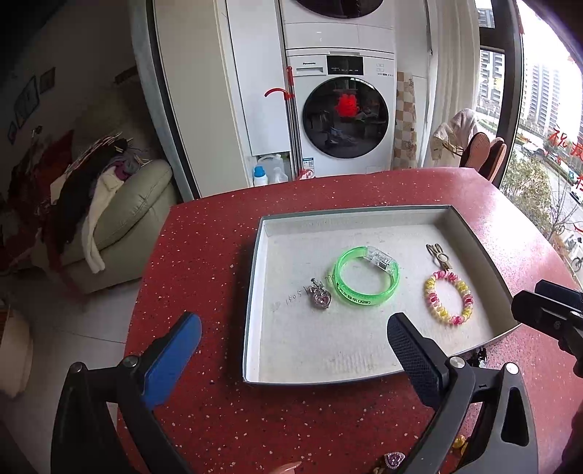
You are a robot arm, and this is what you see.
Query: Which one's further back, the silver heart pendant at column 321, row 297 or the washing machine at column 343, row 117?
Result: It's the washing machine.
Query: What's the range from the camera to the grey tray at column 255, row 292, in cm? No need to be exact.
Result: 23 centimetres from the camera.
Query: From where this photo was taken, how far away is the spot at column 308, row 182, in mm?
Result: Roughly 420 millimetres from the viewpoint.
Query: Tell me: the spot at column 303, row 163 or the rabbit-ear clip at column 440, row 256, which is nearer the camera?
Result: The rabbit-ear clip at column 440, row 256.
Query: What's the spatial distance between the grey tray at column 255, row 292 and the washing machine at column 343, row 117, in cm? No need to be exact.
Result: Roughly 116 centimetres.
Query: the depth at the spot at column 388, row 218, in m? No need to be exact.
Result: I'd say 0.30 metres.
